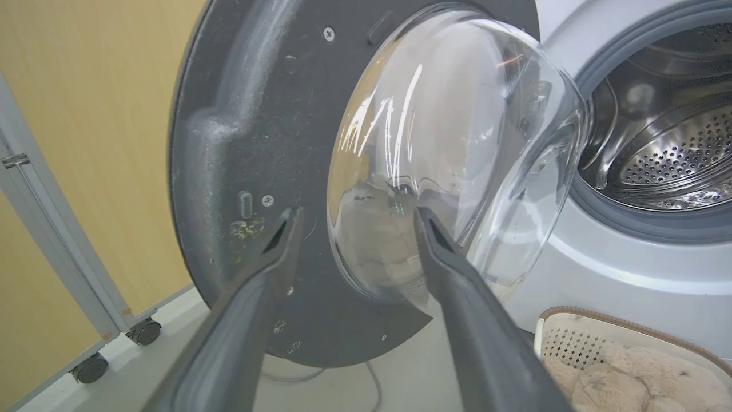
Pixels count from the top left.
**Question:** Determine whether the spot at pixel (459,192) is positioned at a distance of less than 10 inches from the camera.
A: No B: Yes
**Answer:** B: Yes

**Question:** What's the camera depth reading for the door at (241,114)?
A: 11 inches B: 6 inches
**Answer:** B: 6 inches

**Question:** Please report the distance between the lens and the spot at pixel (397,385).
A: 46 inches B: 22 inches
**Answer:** B: 22 inches

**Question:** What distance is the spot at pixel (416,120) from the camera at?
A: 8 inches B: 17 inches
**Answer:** A: 8 inches

